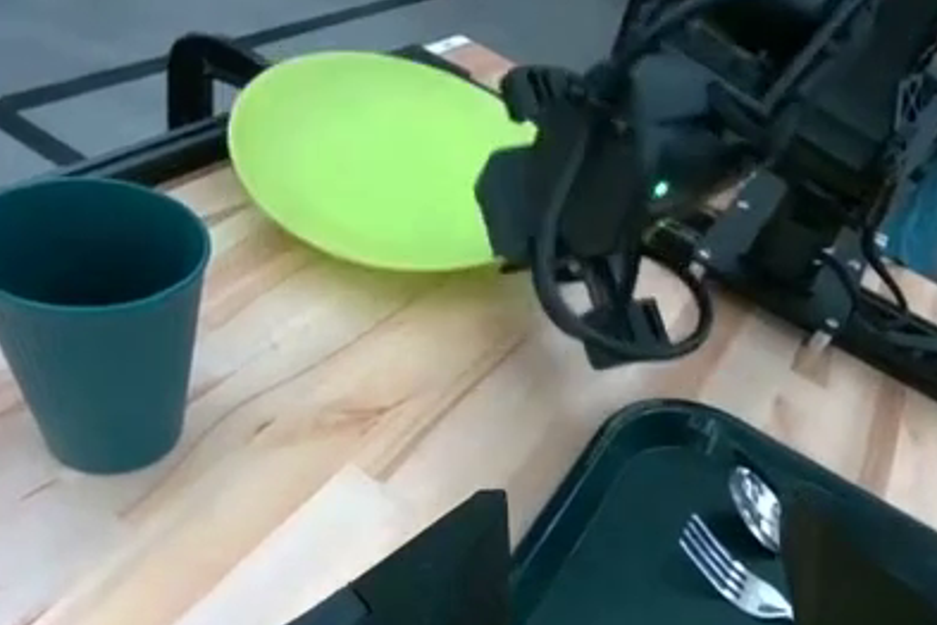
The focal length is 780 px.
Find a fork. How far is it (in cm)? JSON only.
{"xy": [737, 583], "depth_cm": 39.6}
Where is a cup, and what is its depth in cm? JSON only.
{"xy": [79, 251], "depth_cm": 32.3}
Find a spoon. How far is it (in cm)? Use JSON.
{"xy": [759, 506], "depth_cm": 43.1}
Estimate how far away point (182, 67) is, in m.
0.565
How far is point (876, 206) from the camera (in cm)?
53.3
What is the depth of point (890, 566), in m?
0.078
